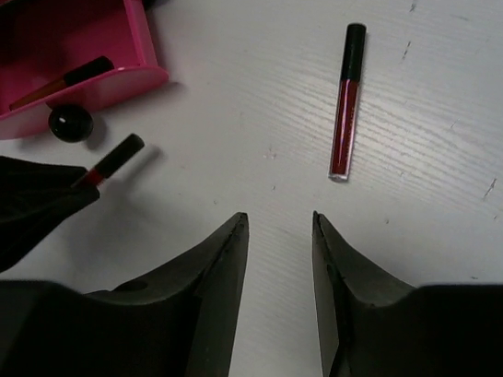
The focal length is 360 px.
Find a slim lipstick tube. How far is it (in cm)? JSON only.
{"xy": [345, 127], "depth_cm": 23.9}
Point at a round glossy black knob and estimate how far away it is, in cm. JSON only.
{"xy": [70, 121], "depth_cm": 27.0}
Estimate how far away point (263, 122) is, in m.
0.27
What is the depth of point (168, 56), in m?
0.29
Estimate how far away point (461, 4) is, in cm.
23.1
